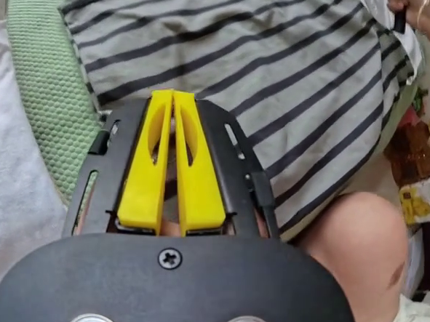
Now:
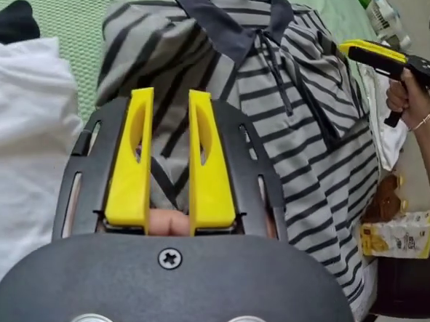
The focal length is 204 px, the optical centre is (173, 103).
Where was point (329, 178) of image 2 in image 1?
[323, 75]
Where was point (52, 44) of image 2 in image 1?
out of view
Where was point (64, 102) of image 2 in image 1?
out of view
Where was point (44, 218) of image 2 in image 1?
out of view
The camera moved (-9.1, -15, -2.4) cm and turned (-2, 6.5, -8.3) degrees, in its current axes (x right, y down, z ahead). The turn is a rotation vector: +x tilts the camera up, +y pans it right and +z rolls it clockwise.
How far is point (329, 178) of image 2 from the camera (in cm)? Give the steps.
Match in image 1: (323, 75)
Lens distortion: too large to triangulate
Estimated depth: about 28.1 cm
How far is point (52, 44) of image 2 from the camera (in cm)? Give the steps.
Match in image 1: out of view, so can't triangulate
Estimated depth: about 13.2 cm
